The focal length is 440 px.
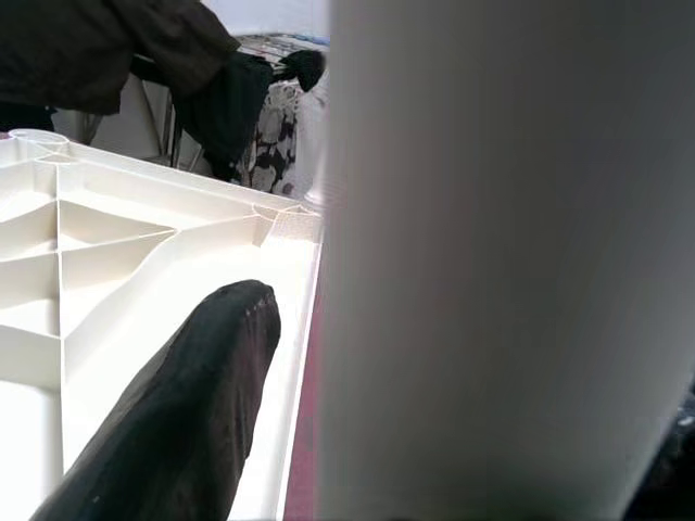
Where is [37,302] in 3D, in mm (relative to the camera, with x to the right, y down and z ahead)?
(-201, 31, 278)

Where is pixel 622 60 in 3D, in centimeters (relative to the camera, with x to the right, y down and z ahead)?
(3.0, -2.1, 4.8)

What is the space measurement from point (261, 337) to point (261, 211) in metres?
0.35

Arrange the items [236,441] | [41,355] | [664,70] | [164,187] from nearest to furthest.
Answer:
1. [664,70]
2. [236,441]
3. [41,355]
4. [164,187]

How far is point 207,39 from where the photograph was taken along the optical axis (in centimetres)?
87.6

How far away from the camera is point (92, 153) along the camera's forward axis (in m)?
0.45

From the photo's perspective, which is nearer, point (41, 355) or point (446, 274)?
point (446, 274)

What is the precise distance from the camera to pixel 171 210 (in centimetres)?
45.0

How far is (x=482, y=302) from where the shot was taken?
61 mm

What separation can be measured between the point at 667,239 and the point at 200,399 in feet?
0.21

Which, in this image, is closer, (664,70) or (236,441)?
(664,70)

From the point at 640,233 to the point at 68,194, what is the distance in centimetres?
49.7

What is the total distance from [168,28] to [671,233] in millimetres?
978

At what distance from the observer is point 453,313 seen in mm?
63

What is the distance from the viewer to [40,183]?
16.21 inches

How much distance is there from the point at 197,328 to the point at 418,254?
0.126 feet

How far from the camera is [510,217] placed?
5.7cm

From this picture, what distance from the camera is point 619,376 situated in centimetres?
5.8

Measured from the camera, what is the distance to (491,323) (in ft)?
0.20

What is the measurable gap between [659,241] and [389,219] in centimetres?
3.4

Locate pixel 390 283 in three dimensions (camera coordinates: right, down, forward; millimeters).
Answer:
(6, 4, 65)

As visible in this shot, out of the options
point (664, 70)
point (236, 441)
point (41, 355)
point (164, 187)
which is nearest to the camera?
point (664, 70)

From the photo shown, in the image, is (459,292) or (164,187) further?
(164,187)
